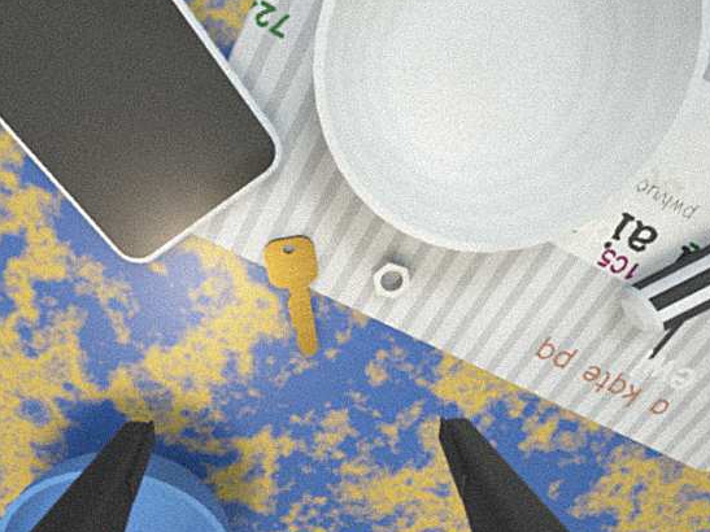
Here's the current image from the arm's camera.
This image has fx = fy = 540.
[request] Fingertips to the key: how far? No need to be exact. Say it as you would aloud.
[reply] Eight centimetres.
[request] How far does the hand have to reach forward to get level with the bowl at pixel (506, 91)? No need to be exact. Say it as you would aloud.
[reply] Eight centimetres.
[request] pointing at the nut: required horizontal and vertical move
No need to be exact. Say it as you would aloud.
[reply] Four centimetres right / zero centimetres up.
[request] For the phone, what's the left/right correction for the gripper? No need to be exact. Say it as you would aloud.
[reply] Six centimetres left.
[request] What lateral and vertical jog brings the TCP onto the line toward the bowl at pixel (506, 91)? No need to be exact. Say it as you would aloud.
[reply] Seven centimetres right / seven centimetres up.
